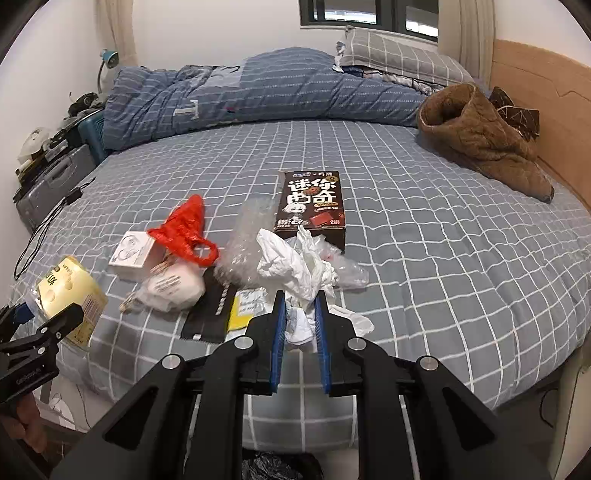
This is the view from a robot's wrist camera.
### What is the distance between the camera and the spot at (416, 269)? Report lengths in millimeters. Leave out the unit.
286

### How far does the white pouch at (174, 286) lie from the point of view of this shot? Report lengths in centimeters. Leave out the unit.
24.2

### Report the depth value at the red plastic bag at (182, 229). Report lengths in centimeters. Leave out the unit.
27.8

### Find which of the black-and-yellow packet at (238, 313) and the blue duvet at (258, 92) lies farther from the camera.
blue duvet

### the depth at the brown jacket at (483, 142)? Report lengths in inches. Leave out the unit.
17.1

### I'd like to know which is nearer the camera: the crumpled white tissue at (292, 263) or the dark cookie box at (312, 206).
crumpled white tissue

